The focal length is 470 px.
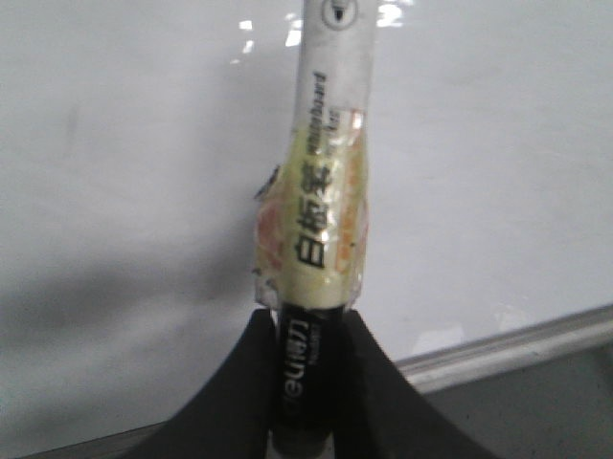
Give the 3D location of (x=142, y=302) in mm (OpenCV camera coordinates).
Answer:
(-58, 32, 167)

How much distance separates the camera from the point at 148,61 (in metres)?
0.137

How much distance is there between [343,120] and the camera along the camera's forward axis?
0.087 m

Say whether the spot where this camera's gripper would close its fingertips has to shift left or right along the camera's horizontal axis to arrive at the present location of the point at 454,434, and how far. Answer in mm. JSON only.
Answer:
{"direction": "right", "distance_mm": 21}

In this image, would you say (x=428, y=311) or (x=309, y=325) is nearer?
(x=309, y=325)

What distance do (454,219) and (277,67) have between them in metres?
0.088

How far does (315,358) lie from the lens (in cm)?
9.3

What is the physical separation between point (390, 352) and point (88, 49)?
158mm

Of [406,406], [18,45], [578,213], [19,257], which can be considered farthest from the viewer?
[578,213]

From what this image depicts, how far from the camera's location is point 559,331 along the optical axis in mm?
214

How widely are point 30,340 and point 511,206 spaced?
18.2 cm

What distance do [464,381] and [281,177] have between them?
0.530 ft

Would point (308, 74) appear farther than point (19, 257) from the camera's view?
No

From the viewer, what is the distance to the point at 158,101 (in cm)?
14.1

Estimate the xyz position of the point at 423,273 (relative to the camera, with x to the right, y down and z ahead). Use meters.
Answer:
(0.046, 0.025, 0.188)

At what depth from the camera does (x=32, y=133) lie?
0.457 ft

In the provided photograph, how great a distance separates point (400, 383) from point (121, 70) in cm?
11.3

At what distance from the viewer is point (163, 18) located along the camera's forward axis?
134 millimetres

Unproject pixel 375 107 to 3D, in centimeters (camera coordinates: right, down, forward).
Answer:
(2.3, -3.4, 15.7)

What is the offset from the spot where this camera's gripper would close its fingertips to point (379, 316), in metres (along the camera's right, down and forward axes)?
(0.030, 0.010, 0.075)

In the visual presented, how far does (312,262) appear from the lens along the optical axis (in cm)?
9.0

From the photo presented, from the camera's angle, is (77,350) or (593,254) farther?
(593,254)

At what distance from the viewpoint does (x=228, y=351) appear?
0.595ft

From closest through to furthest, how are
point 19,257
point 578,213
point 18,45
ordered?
point 18,45
point 19,257
point 578,213

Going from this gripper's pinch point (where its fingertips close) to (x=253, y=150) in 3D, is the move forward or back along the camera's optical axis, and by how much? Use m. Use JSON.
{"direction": "forward", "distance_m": 0.034}

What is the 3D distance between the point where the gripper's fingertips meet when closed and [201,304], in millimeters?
66
